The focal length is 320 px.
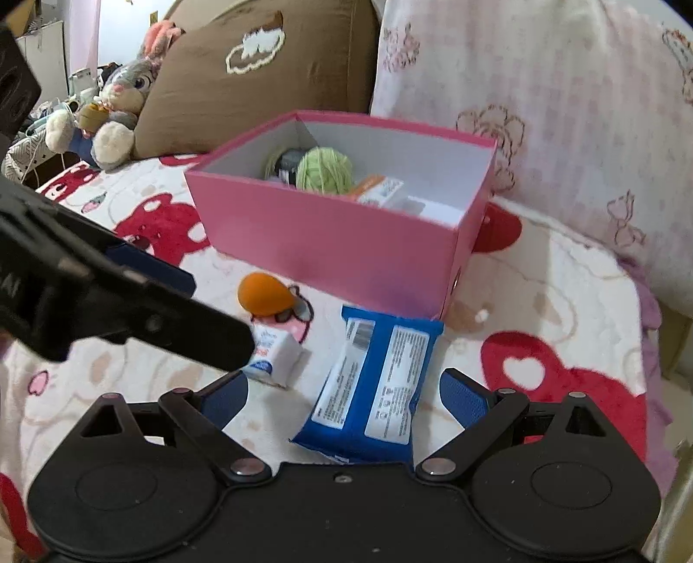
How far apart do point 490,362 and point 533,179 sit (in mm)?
264

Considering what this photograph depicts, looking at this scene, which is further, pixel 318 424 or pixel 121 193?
pixel 121 193

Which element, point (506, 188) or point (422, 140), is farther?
point (506, 188)

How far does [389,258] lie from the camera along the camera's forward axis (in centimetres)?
23.5

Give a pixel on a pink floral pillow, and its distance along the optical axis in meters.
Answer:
(541, 108), 0.288 meters

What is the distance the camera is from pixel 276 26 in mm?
391

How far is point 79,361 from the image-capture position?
253mm

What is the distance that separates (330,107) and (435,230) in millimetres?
357

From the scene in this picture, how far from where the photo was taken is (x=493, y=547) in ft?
0.114

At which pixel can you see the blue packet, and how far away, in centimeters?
[376,381], 22.1 centimeters

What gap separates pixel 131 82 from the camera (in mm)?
586

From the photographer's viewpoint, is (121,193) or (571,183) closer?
(571,183)

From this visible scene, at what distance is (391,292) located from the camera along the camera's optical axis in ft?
0.855

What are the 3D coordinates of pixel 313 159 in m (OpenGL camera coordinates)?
(-0.034, 0.169, -0.360)

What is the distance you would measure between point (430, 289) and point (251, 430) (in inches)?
6.61

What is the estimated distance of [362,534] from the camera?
40 mm

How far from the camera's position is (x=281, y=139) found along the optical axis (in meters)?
0.404

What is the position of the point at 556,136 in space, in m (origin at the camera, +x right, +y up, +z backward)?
(0.265, 0.203, -0.296)

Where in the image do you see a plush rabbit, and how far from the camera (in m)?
(117, 113), 0.596 m

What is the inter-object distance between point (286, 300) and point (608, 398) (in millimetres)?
302

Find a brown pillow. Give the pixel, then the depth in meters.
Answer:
(260, 73), 0.437 meters
